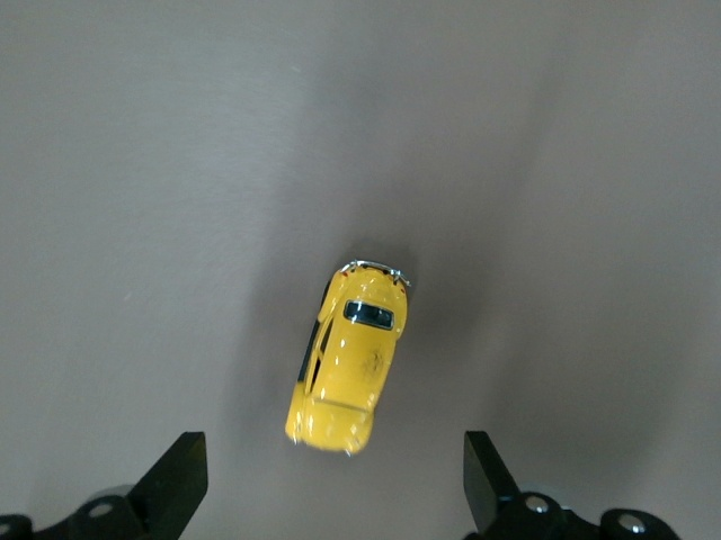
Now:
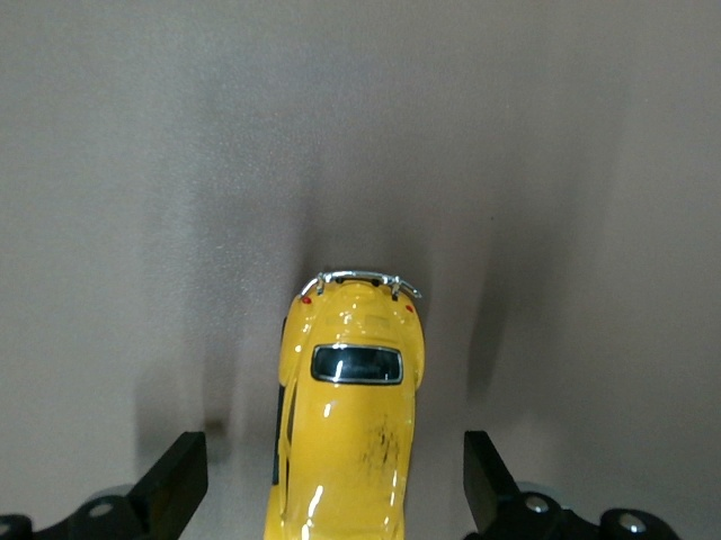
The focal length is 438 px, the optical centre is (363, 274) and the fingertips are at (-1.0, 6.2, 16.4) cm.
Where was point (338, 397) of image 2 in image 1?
[354, 330]
